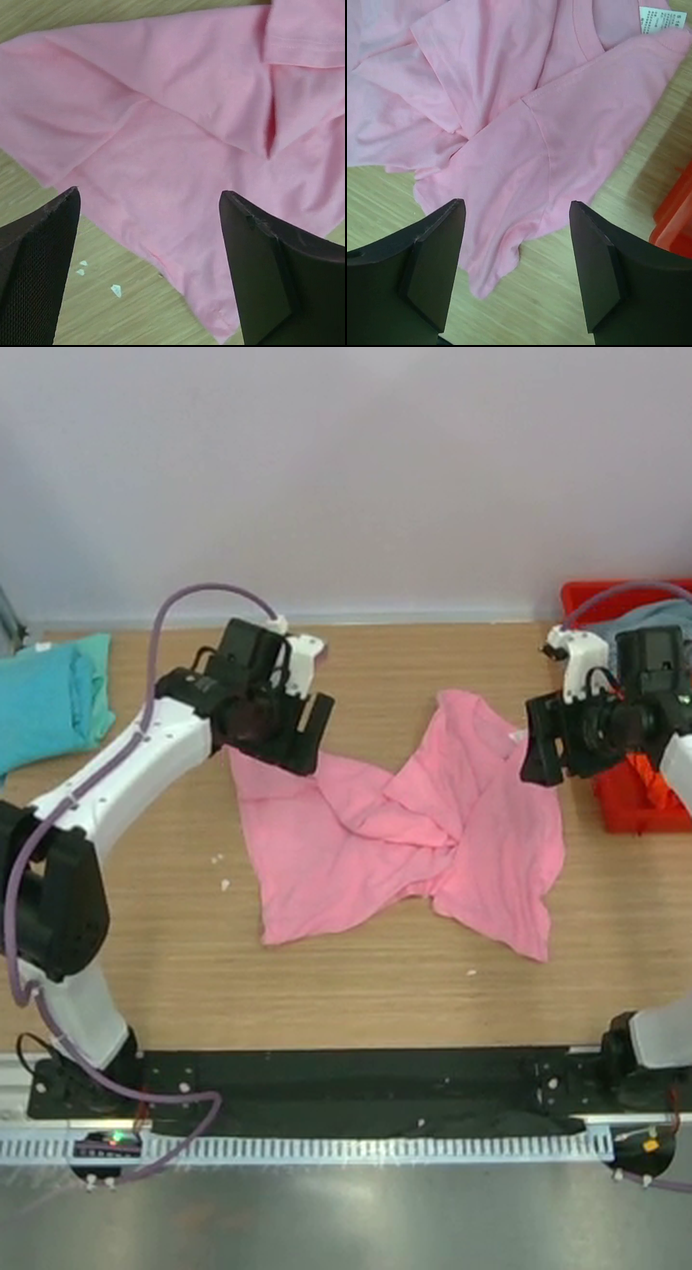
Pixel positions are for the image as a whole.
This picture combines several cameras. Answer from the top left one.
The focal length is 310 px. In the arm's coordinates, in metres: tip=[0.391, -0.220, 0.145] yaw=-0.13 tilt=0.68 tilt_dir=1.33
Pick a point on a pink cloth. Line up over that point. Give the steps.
Pink cloth: pixel (182, 125)
Going straight down, the gripper lands at: (141, 150)
Gap right in the picture ≈ 0.036 m
Gap up in the picture ≈ 0.021 m
Picture right, in the arm's axes = (cos(yaw), sin(yaw)) = (cos(-0.13), sin(-0.13)) = (0.992, -0.130)
Picture up, in the arm's axes = (-sin(yaw), cos(yaw)) = (0.130, 0.992)
Move = gap right × picture right + gap up × picture up = 0.036 × (0.992, -0.130) + 0.021 × (0.130, 0.992) = (0.038, 0.016) m
Goal = tip + move = (0.391, -0.220) + (0.038, 0.016) = (0.429, -0.204) m
Length of the move = √(0.038² + 0.016²) = 0.041 m
Lined up to begin with (within 0.02 m)? 0.041 ≥ 0.02, so no
